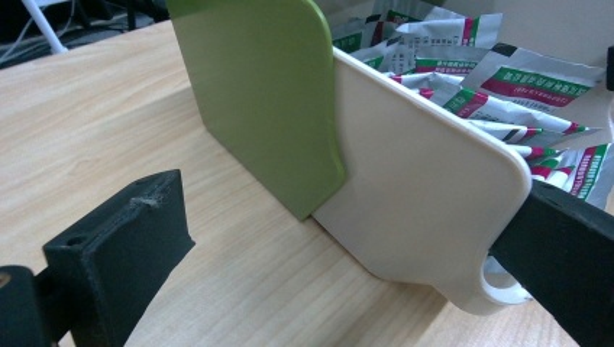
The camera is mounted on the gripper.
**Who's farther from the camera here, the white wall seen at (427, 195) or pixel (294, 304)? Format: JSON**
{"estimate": "pixel (294, 304)"}

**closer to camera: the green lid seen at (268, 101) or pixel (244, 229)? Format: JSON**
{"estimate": "green lid seen at (268, 101)"}

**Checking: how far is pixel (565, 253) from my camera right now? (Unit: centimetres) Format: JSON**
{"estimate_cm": 6.2}

